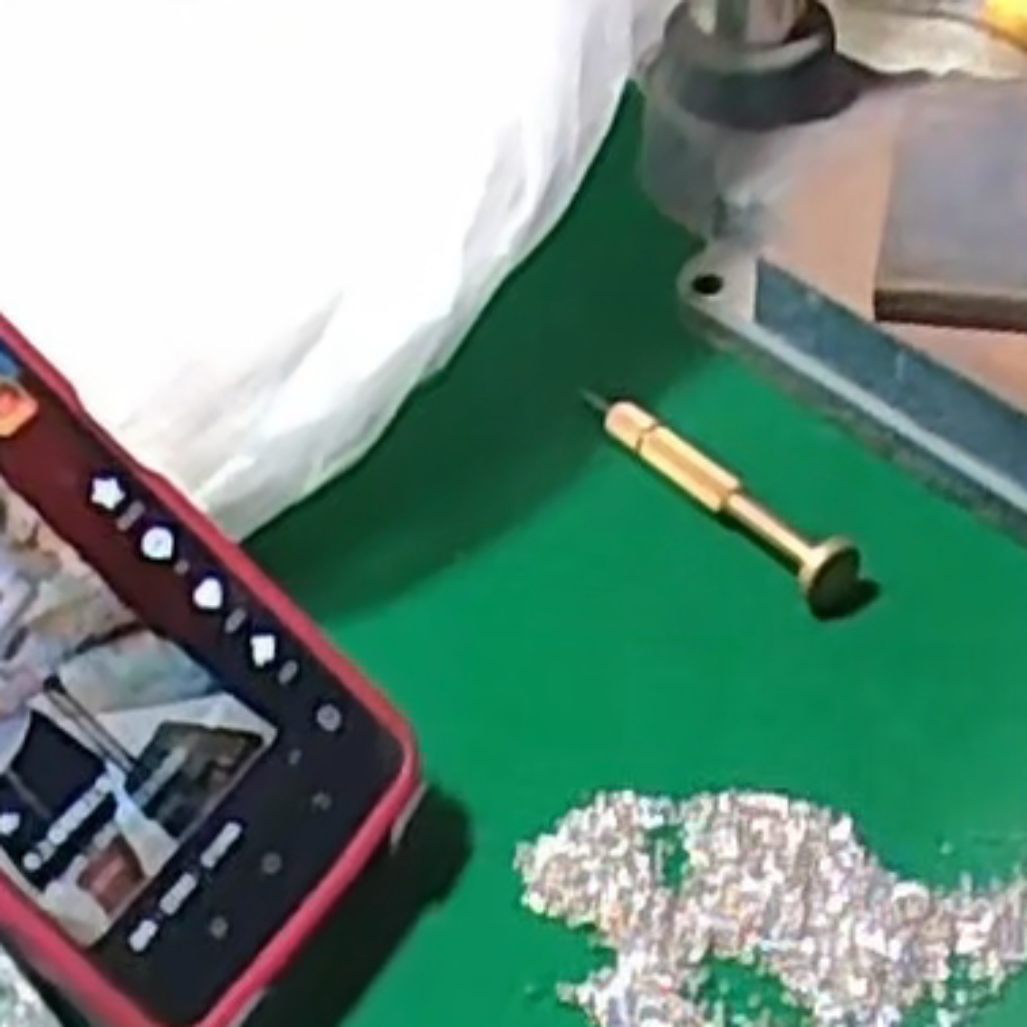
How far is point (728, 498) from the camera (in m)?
0.444
